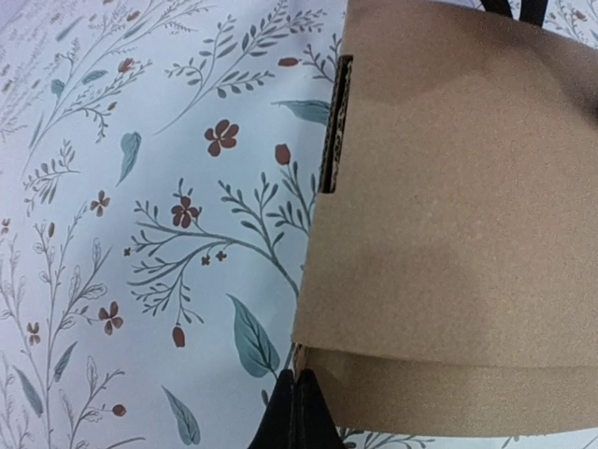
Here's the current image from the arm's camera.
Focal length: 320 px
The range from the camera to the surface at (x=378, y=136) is 0.090 meters.
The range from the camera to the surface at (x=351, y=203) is 0.087 meters.
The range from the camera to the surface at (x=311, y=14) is 0.145 meters.
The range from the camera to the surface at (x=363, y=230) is 0.085 meters.
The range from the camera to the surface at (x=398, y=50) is 0.097 meters.
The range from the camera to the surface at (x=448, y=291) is 0.076 meters.
